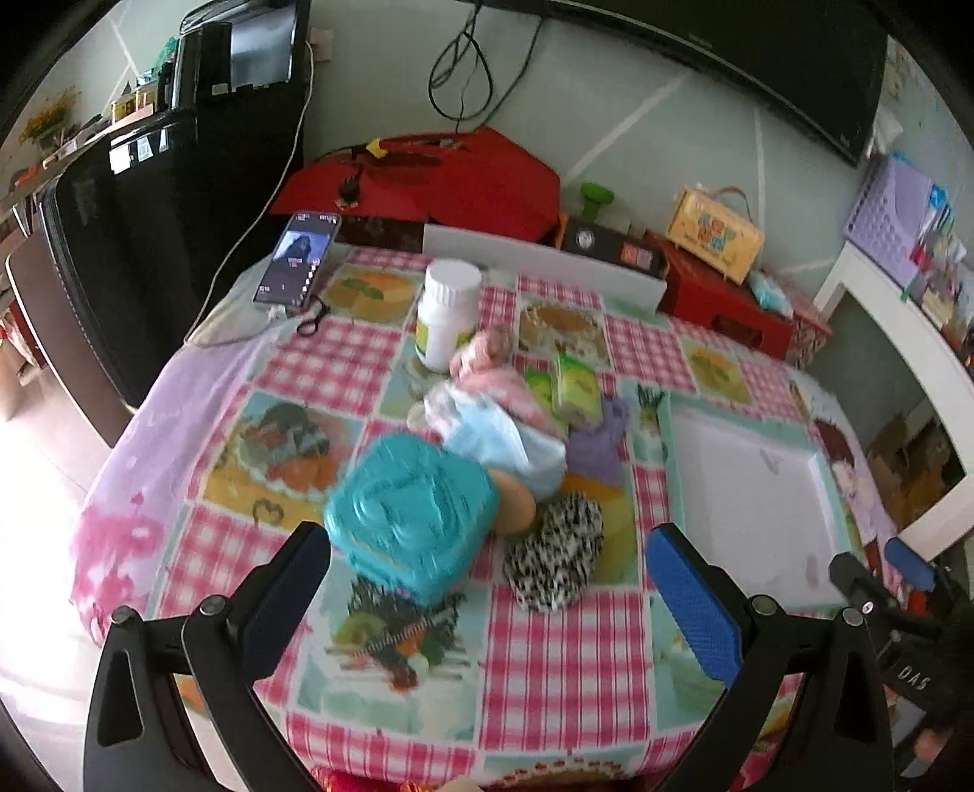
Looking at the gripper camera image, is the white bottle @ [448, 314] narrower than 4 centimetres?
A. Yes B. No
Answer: B.
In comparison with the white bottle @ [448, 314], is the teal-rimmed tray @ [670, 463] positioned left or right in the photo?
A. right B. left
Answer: A.
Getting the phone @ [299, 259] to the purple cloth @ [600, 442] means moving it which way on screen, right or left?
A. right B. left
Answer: A.
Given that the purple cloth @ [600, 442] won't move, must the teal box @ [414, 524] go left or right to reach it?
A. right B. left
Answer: A.
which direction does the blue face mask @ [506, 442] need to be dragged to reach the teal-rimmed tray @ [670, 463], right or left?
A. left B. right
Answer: B.
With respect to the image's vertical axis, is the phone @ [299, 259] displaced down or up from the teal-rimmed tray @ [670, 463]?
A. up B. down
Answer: A.
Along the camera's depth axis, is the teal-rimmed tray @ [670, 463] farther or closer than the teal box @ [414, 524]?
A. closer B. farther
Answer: B.
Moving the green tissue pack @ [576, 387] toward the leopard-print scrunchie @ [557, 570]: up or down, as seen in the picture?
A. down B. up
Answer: A.
